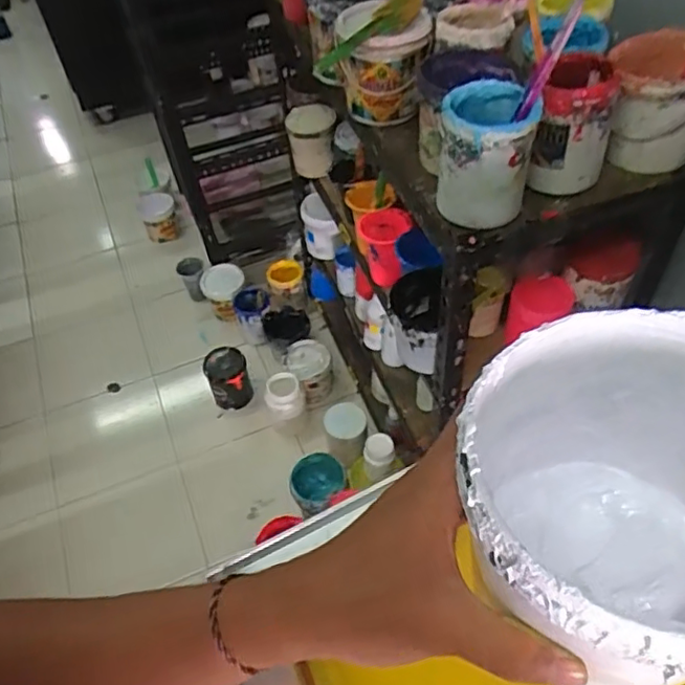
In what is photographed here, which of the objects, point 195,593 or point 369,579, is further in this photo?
point 195,593

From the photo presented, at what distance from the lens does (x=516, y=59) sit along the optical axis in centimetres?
76.3

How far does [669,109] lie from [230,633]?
69.1 centimetres

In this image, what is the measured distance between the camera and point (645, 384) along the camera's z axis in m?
0.278

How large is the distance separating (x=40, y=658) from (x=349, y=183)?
91.2cm

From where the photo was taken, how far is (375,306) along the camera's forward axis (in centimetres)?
126.2

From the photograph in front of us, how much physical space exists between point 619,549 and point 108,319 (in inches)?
72.92

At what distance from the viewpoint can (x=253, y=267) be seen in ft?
6.352

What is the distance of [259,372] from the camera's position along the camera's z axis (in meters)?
1.725

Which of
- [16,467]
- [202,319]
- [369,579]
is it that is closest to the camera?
[369,579]

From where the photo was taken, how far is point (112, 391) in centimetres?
176.2

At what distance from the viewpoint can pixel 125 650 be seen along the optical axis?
29.9cm

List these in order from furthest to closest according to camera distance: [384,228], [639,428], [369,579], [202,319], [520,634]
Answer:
[202,319], [384,228], [639,428], [369,579], [520,634]

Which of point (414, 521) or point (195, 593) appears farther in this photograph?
point (195, 593)

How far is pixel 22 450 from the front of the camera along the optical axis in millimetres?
1632

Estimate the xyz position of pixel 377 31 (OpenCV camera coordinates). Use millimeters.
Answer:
(43, -380, 774)

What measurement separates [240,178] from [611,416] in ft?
6.194

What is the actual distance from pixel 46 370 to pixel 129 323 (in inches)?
12.24

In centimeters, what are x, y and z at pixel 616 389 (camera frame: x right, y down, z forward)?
(12.3, 2.1, 28.5)

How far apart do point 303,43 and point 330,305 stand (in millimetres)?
817

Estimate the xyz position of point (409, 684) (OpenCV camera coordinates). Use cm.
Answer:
(3.8, 19.4, 35.8)

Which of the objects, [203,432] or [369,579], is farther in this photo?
[203,432]

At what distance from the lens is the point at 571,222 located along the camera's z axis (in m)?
0.747
